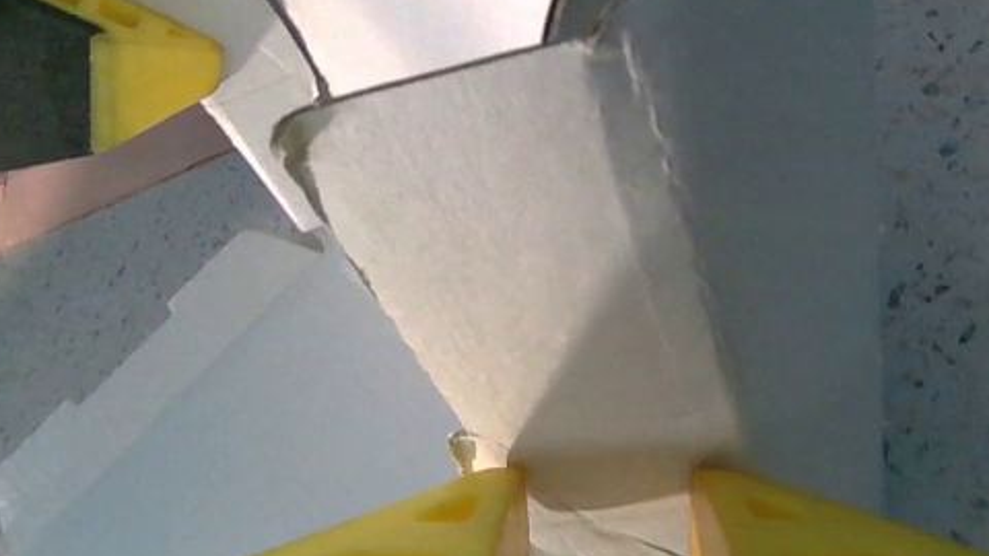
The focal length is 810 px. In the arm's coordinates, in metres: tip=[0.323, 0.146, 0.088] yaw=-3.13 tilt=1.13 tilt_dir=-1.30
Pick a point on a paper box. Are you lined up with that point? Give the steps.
Paper box: pixel (577, 29)
Where the gripper would land if it went straight down: (608, 511)
Offset right in the picture ≈ 0.022 m (as if seen from straight overhead; perspective puts the point's pixel left of the landing spot)
Offset up in the picture ≈ 0.025 m
Picture right, in the arm's axes = (cos(yaw), sin(yaw)) = (cos(-3.13), sin(-3.13)) = (-1.000, -0.012)
Picture up, in the arm's axes = (-sin(yaw), cos(yaw)) = (0.012, -1.000)
Move = offset right × picture right + offset up × picture up = 0.022 × (-1.000, -0.012) + 0.025 × (0.012, -1.000) = (-0.022, -0.025) m
Target = tip + move = (0.323, 0.146) + (-0.022, -0.025) = (0.301, 0.121) m
Length of the move = √((-0.022)² + (-0.025)²) = 0.033 m
Lined up (within 0.02 m)? 0.033 ≥ 0.02, so no
